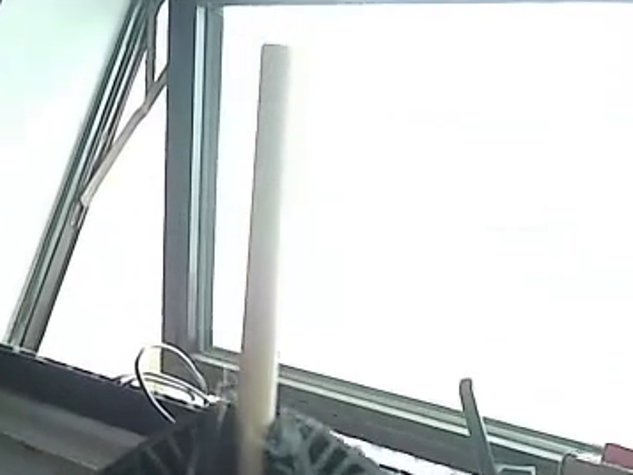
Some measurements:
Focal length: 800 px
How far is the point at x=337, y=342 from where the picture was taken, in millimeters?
862 millimeters

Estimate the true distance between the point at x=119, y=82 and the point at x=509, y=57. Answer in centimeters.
38.9 centimeters

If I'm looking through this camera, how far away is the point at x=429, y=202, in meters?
0.806 meters

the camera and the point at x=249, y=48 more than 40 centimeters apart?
yes

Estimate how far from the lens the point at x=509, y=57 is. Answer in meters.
0.764 meters

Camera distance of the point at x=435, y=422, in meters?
0.778 meters

